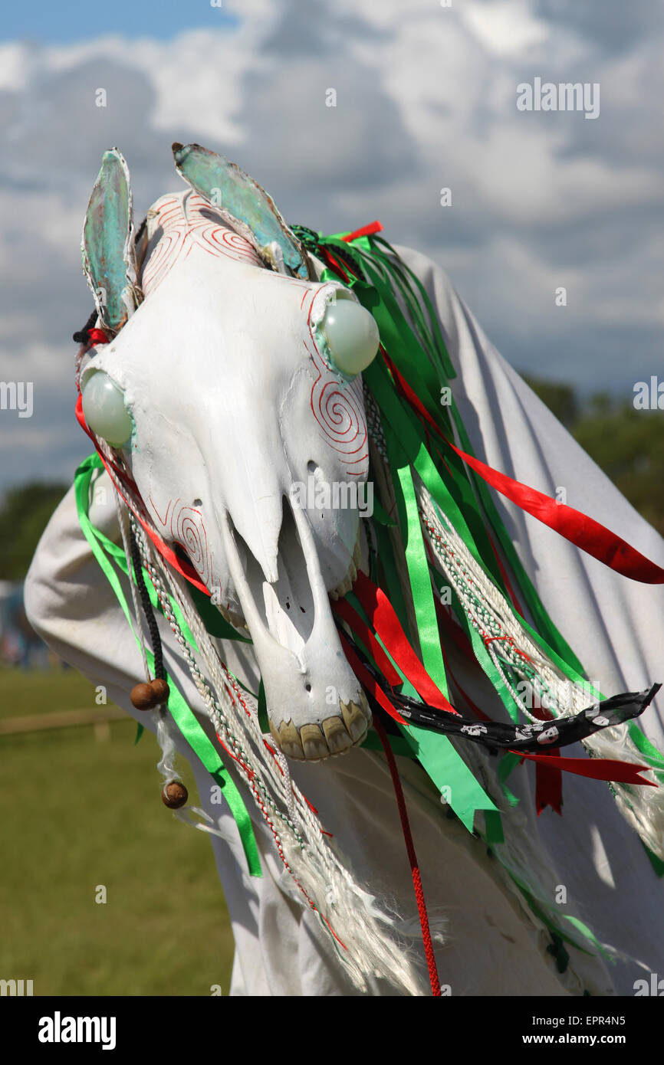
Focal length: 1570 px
Question: Before I do anything, I need to know how wide the braided white cord at column 283, row 794 is. [centimetres] Just the number.
Answer: 4

Question: Tell me if the animal skull at column 246, row 444 would slide into a 40 cm opening without touching the sides. Yes or no?
Answer: yes

Question: camera to the red ribbon at column 593, row 768 distance pls
[centimetres] Just the number.
Answer: 129

Question: How far back from the lens is the braided white cord at column 283, row 794 in centimetres? Just the number.
Answer: 135

